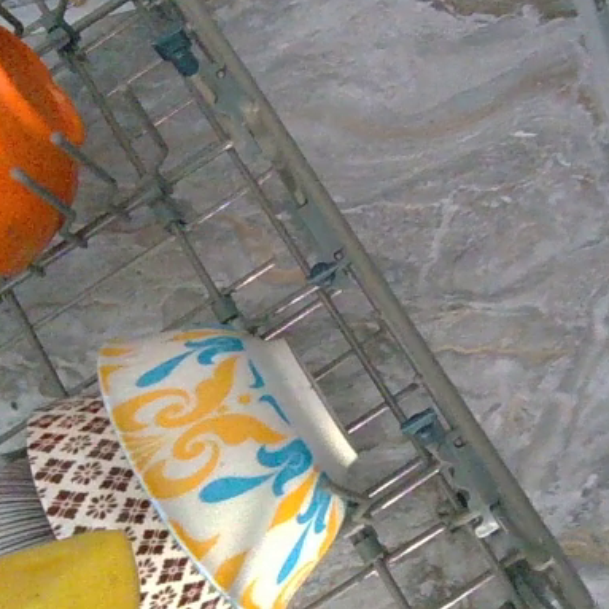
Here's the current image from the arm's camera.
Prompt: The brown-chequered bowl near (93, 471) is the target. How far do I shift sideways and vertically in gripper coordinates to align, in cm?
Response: Left 8cm, down 5cm

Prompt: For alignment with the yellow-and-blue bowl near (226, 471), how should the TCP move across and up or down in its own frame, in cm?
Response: Left 4cm, down 4cm

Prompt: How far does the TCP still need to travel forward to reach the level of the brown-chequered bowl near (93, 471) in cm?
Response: 8cm

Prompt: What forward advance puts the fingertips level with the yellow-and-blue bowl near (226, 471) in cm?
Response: 7cm

